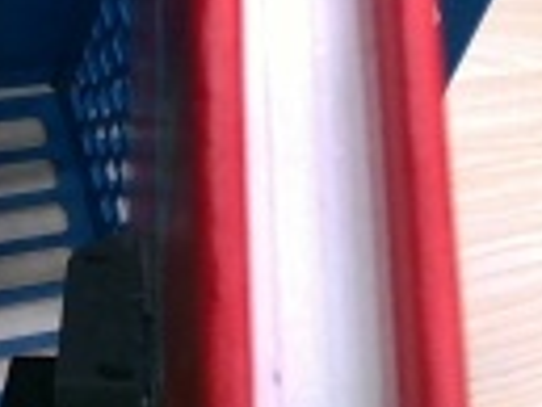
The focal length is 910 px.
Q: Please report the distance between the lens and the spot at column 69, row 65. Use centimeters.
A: approximately 43.5 centimeters
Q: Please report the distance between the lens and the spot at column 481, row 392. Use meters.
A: approximately 0.483 meters
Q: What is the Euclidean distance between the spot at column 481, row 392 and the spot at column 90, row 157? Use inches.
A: approximately 9.1 inches
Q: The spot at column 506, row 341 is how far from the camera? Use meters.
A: approximately 0.501 meters
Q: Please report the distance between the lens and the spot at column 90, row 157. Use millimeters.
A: approximately 431 millimeters
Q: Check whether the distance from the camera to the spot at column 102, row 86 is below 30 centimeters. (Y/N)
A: N
